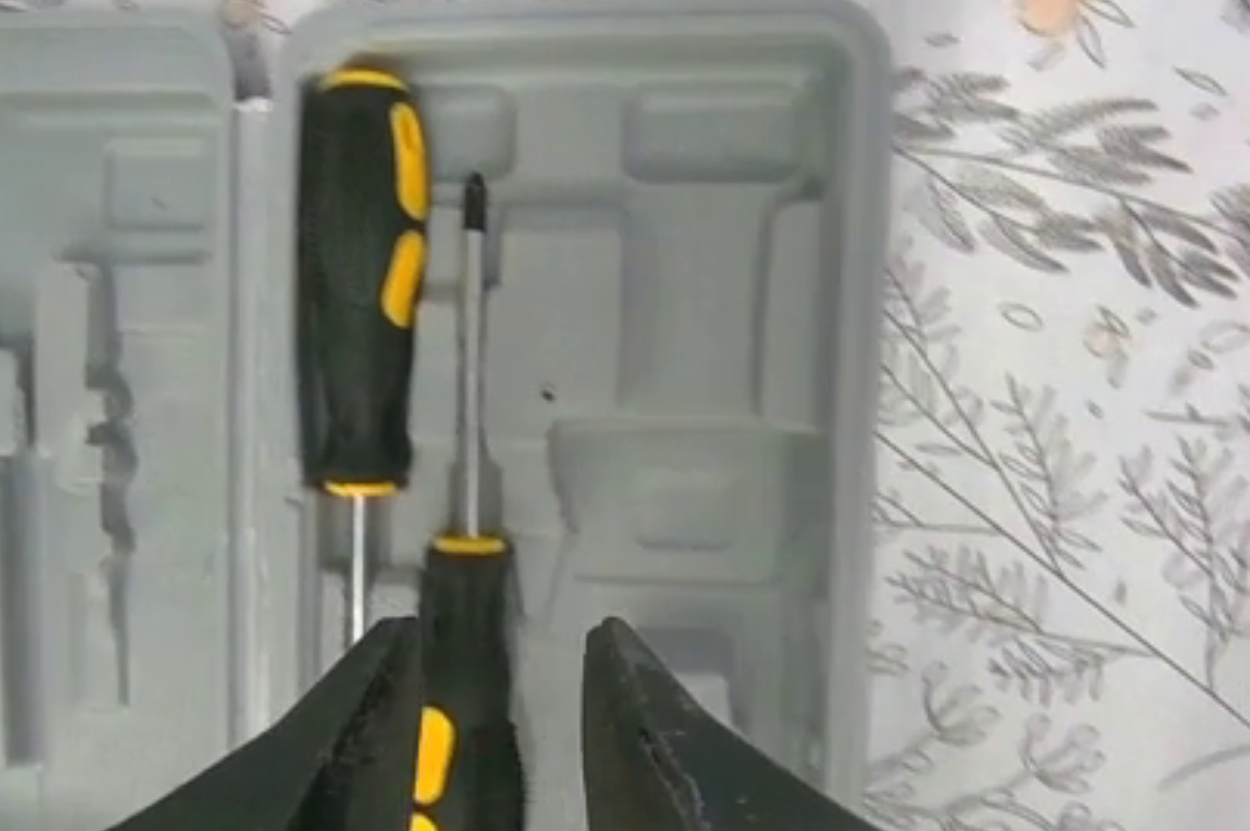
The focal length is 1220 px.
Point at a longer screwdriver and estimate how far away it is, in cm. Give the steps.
Position in the image: (355, 268)
Opposite edges: (302, 355), (410, 355)
Size in pixels = 410 - 302 = 108 px
Actual size ~ 2.2 cm
Distance = focal length * actual size / size in pixels = 1220 * 2.2 / 108 = 24.9 cm
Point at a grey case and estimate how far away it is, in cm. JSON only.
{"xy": [727, 330], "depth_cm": 24.7}
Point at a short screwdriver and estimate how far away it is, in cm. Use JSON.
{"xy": [460, 782], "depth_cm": 24.5}
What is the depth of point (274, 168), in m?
0.244
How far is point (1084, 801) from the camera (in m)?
0.253
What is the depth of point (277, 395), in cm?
24.9
